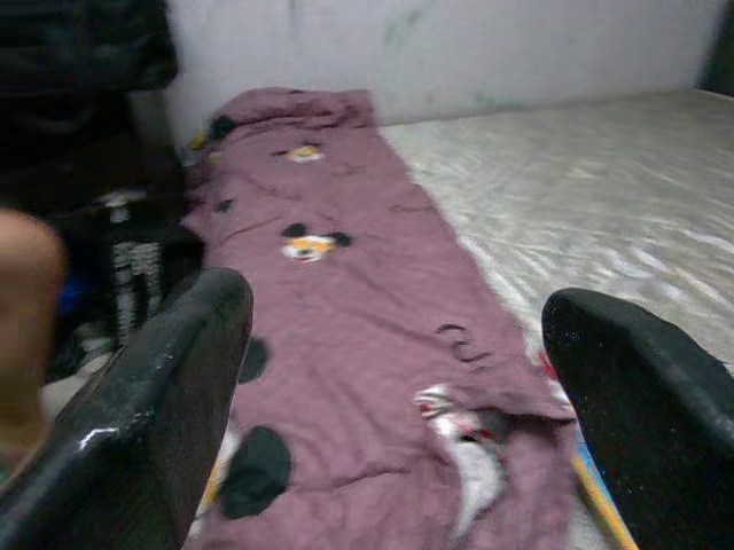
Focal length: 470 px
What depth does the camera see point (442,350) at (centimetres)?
56.5
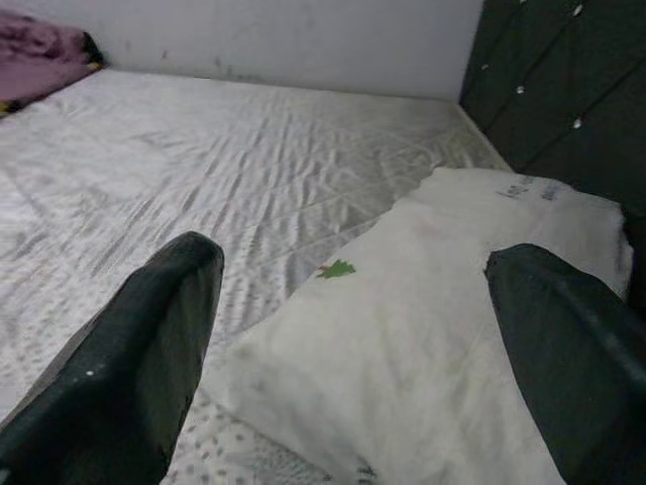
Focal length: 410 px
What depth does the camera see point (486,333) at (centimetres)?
34.7
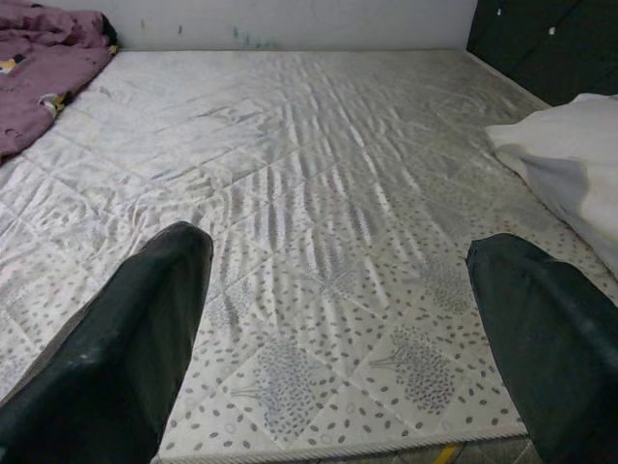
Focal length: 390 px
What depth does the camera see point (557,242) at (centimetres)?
62.9
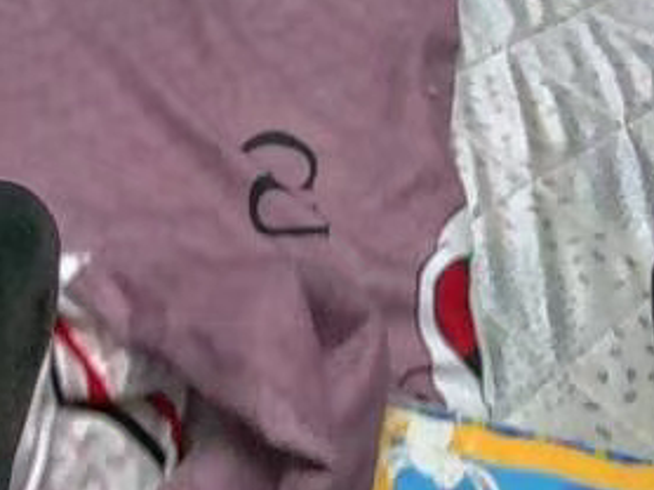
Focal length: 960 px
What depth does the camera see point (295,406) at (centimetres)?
29.2
